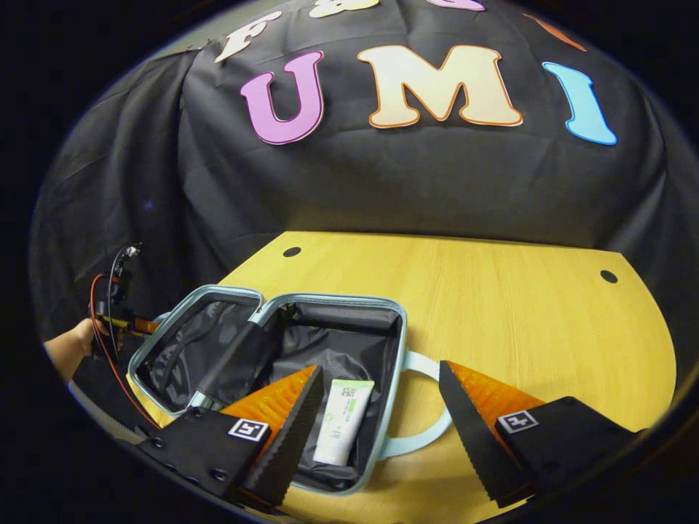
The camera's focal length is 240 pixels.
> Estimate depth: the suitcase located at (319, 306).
About 36.9 cm.
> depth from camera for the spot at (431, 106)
About 38.6 cm.
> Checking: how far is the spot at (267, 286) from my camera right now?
55.3 cm from the camera.
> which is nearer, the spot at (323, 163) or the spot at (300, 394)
The spot at (300, 394), I think.
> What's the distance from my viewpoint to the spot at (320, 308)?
About 36.8 cm.
